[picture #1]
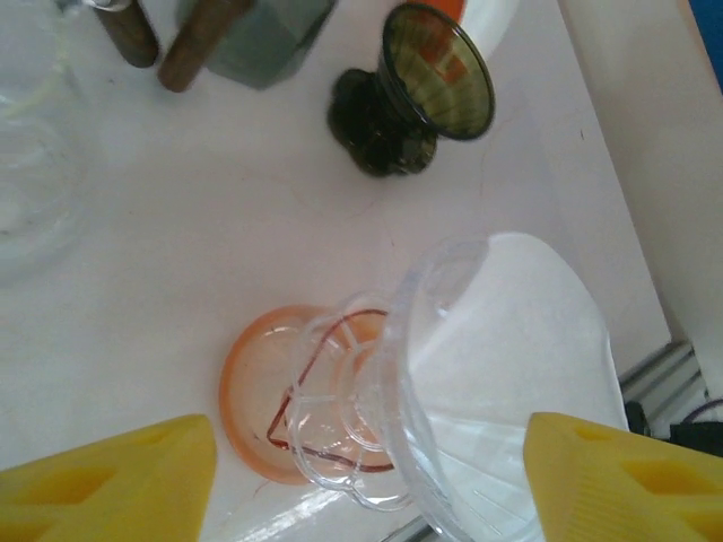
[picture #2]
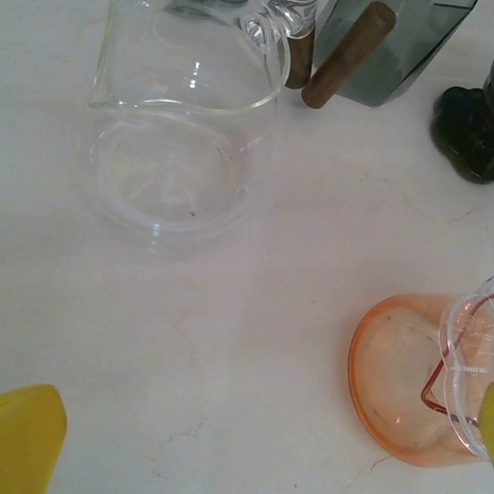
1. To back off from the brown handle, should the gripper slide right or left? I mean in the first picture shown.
right
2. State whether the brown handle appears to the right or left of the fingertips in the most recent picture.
right
